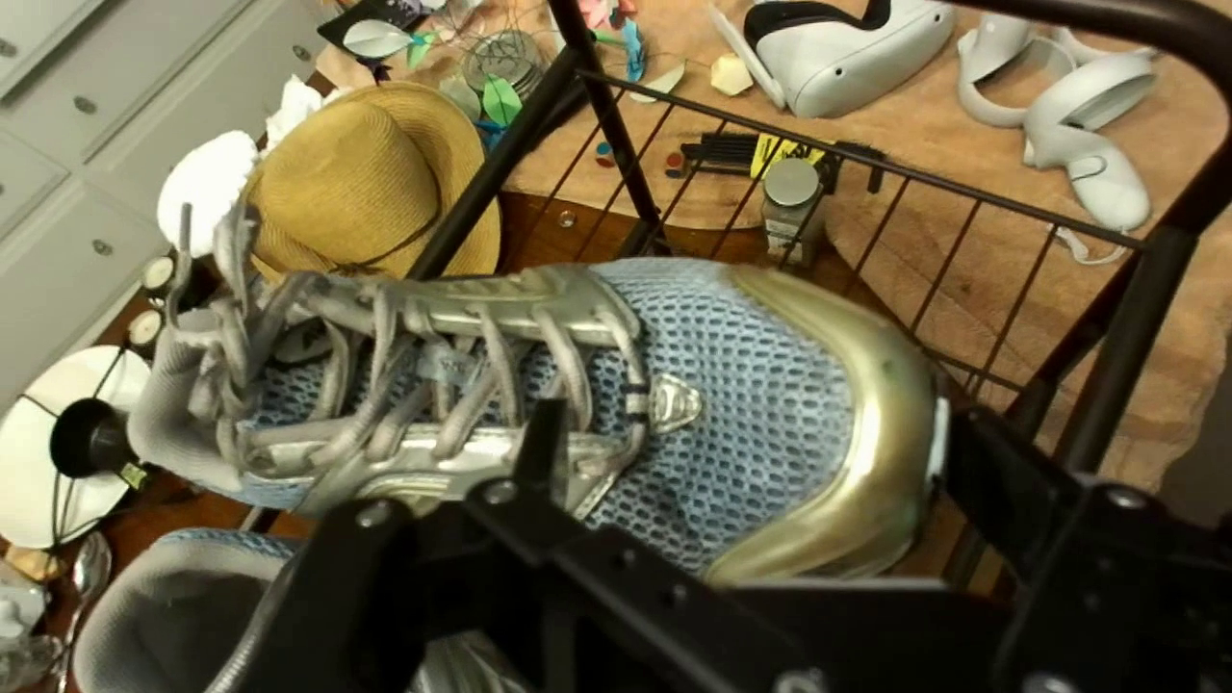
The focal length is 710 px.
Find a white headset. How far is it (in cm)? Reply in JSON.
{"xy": [866, 57], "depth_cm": 60.4}
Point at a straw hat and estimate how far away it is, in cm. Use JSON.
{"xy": [357, 184], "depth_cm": 66.2}
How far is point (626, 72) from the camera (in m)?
0.747
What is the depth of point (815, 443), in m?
0.159
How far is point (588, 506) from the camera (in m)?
0.169
